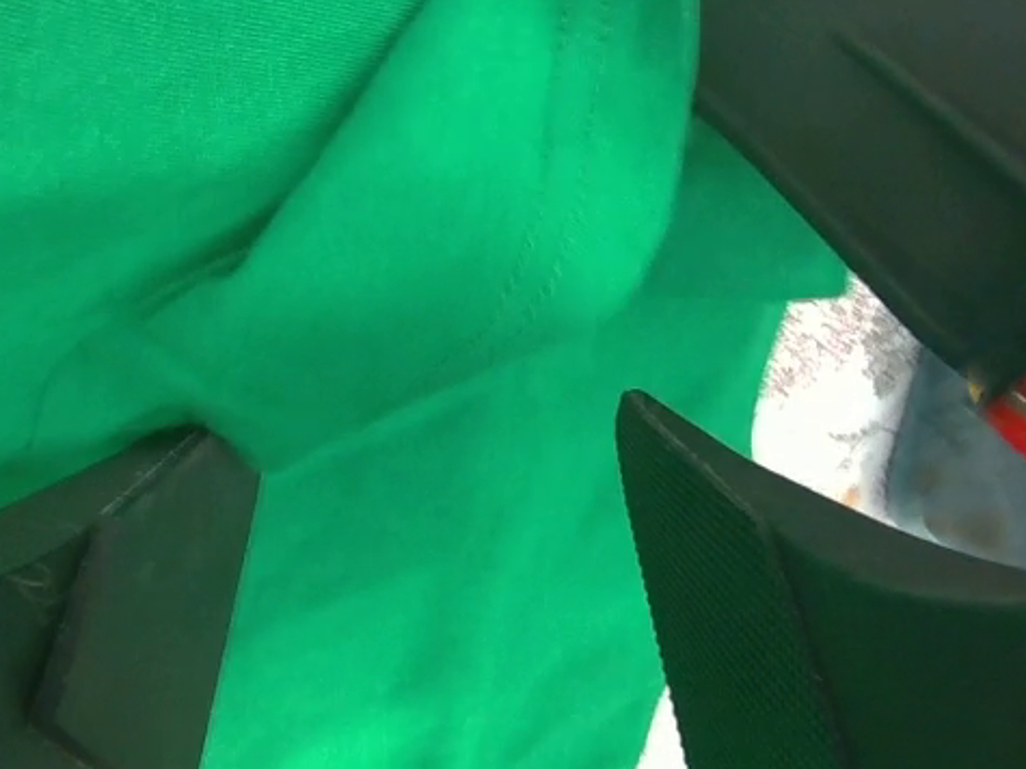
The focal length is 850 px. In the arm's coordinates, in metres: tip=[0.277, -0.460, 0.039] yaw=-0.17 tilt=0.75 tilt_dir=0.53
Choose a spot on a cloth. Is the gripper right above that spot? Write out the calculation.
Cloth: pixel (249, 109)
Where the gripper would land: (386, 372)
Gap right in the picture ≈ -0.023 m
Gap up in the picture ≈ 0.053 m
Picture right, in the arm's axes = (cos(yaw), sin(yaw)) = (cos(-0.17), sin(-0.17)) = (0.986, -0.169)
Picture up, in the arm's axes = (-sin(yaw), cos(yaw)) = (0.169, 0.986)
Move = gap right · picture right + gap up · picture up = -0.023 · (0.986, -0.169) + 0.053 · (0.169, 0.986) = (-0.014, 0.056) m
Target = tip + move = (0.277, -0.460) + (-0.014, 0.056) = (0.263, -0.404) m
Length of the move = √((-0.014)² + 0.056²) = 0.058 m
Lined up (within 0.02 m)? 0.058 ≥ 0.02, so no
